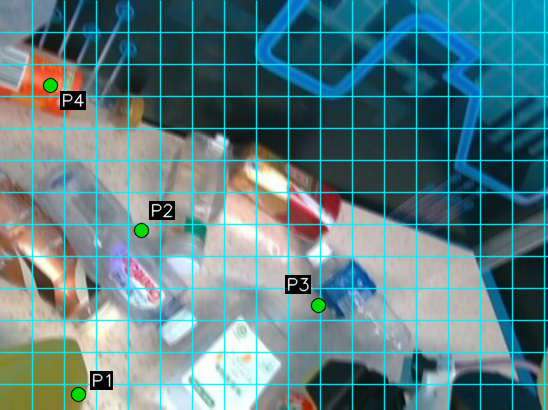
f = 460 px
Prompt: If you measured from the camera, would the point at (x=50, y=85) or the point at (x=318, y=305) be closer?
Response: Weighing the point at (x=50, y=85) against the point at (x=318, y=305) for camera distance, the nearer is the point at (x=50, y=85).

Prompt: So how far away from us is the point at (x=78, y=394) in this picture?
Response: The z-distance from the camera to the point at (x=78, y=394) is 9.6 cm.

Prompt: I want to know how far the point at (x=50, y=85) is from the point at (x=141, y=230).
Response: From the point at (x=50, y=85) to the point at (x=141, y=230) it is 16.6 cm.

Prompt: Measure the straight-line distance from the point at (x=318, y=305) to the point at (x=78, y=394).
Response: Straight-line distance, the point at (x=318, y=305) to the point at (x=78, y=394): 49.5 cm.

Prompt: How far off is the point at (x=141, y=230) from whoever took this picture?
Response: The point at (x=141, y=230) has a depth from the camera of 42.4 cm.

